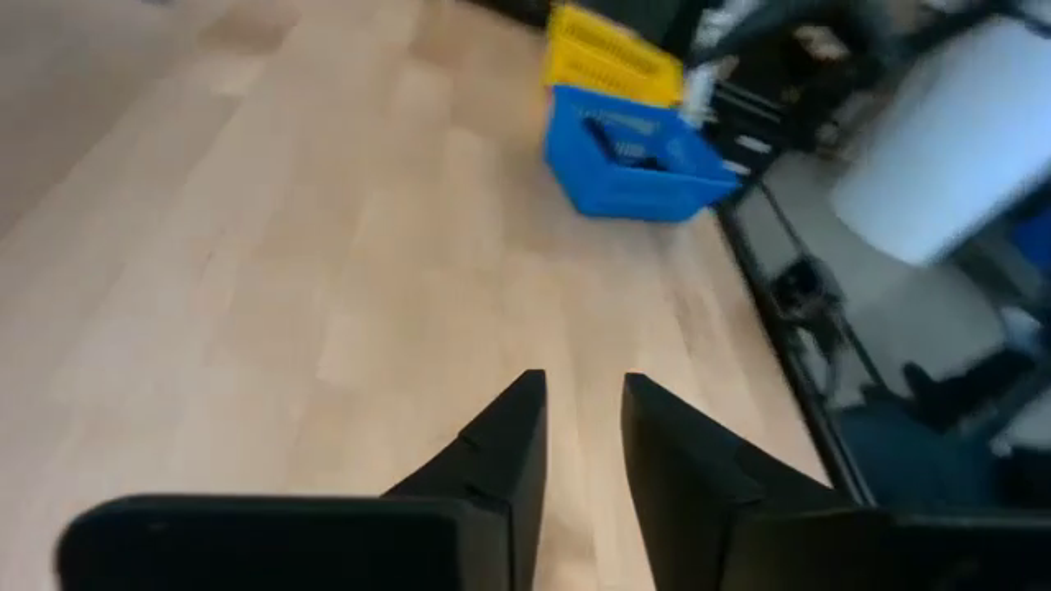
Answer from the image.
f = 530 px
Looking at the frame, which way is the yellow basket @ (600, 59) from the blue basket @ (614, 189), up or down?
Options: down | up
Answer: up
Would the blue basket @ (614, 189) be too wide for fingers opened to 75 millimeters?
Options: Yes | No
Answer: Yes
